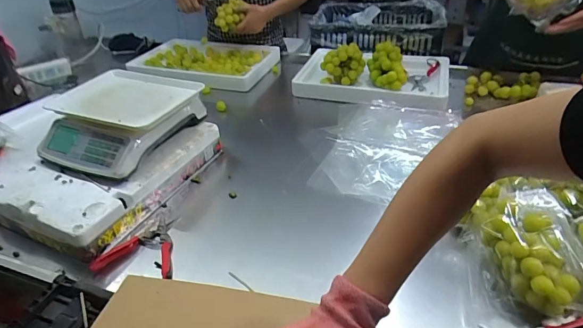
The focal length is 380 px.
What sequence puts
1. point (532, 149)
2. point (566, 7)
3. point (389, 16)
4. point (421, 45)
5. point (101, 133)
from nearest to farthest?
point (532, 149)
point (101, 133)
point (566, 7)
point (421, 45)
point (389, 16)

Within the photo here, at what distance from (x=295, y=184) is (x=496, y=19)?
2.949ft

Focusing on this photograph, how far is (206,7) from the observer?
1.479 m

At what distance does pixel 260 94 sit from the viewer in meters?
1.348

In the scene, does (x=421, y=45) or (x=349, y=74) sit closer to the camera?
(x=349, y=74)

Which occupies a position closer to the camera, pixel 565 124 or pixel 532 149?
pixel 565 124

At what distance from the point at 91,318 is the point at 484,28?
1324 millimetres

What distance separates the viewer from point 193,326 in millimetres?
431

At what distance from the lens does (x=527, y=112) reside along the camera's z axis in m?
0.306

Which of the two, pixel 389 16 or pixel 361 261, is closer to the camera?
pixel 361 261

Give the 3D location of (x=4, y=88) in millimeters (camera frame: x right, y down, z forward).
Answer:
(-906, -239, 1194)

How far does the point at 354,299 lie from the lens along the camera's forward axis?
30.8cm

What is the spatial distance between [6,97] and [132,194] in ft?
2.756

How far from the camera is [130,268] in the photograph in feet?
2.149

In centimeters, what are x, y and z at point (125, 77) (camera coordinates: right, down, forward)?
(-40.2, -21.0, 91.6)

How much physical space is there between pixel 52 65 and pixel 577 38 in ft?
5.716

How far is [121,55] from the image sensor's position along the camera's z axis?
5.663 feet

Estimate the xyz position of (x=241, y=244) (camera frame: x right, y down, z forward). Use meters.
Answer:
(-0.091, 0.146, 0.687)

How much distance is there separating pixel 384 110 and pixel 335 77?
211 mm

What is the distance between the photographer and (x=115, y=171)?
71.0cm

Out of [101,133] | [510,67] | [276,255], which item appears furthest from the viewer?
[510,67]

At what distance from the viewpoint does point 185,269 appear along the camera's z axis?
630 mm

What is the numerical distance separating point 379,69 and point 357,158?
0.384 m
